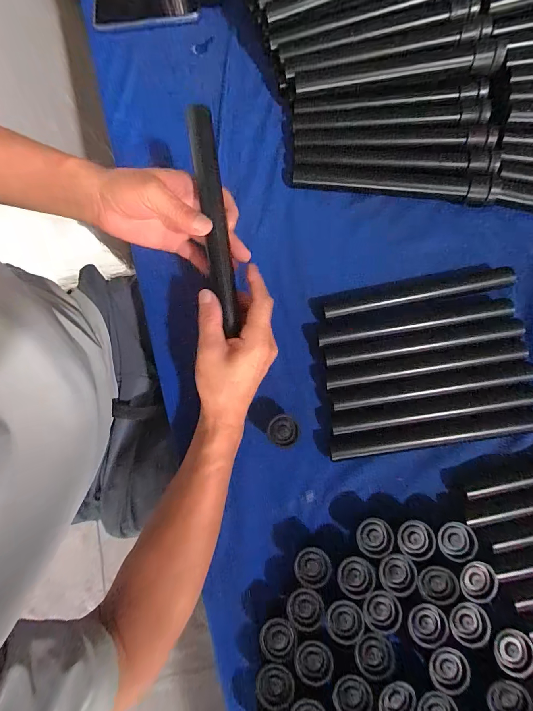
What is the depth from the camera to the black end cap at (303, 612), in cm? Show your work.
Edge pixels: (305, 588), (305, 632)
True size across the line of sight ≈ 4.3 cm
Size in pixels = 632 − 588 = 44 px
Focal length ≈ 310 px
Distance from the camera = focal length × true size ÷ size in pixels = 310 × 4.3 ÷ 44 = 30.3 cm
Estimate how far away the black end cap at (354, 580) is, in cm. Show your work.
Edge pixels: (356, 556), (356, 599)
True size across the line of sight ≈ 4.2 cm
Size in pixels = 599 − 556 = 43 px
Distance from the camera = focal length × true size ÷ size in pixels = 310 × 4.2 ÷ 43 = 30.3 cm
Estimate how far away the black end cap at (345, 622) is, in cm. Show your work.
Edge pixels: (345, 600), (345, 646)
True size across the line of sight ≈ 4.3 cm
Size in pixels = 646 − 600 = 46 px
Distance from the camera = focal length × true size ÷ size in pixels = 310 × 4.3 ÷ 46 = 29.0 cm
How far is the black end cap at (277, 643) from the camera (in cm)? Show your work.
Edge pixels: (277, 617), (277, 663)
True size across the line of sight ≈ 4.3 cm
Size in pixels = 663 − 617 = 46 px
Distance from the camera = focal length × true size ÷ size in pixels = 310 × 4.3 ÷ 46 = 29.0 cm
